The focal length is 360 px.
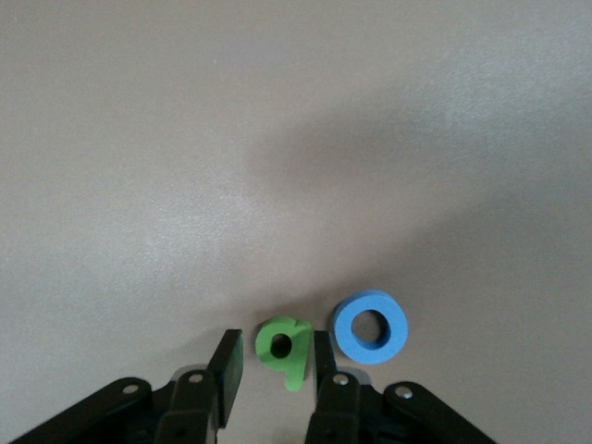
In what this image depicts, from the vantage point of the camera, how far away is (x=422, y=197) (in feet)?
0.53

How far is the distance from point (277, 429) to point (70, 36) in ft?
0.68

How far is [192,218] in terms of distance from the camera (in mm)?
166

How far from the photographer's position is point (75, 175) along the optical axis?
16.6 centimetres

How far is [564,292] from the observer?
0.16 m

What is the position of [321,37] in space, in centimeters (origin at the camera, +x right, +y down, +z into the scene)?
(1.0, -8.3, 15.7)

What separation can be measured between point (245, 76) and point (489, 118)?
4.33 inches

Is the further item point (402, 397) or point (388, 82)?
point (388, 82)

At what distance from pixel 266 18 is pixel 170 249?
4.43 inches

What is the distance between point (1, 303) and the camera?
0.17 meters

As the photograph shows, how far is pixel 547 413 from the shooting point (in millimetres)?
170

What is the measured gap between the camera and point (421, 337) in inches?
6.64

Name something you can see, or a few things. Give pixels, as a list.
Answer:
- light-blue foam ring letter (370, 330)

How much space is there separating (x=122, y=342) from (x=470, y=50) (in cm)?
21.0

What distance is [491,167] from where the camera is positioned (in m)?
0.16

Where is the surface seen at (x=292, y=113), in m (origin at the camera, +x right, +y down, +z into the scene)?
(-0.003, -0.050, 0.160)
